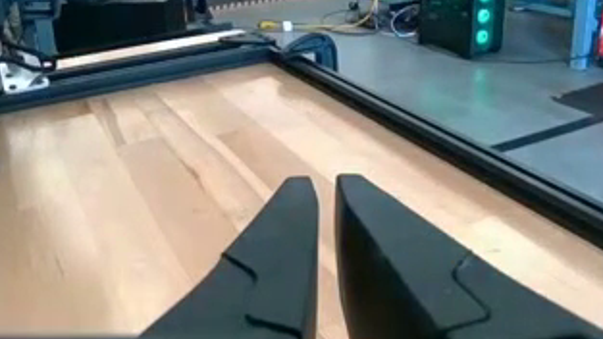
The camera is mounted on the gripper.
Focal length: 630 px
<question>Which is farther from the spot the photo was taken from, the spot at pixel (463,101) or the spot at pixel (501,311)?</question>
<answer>The spot at pixel (463,101) is more distant.</answer>
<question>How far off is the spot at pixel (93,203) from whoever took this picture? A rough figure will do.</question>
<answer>Maybe 48 cm.</answer>
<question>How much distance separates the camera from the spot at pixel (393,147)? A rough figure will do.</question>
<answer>I'd say 55 cm.</answer>
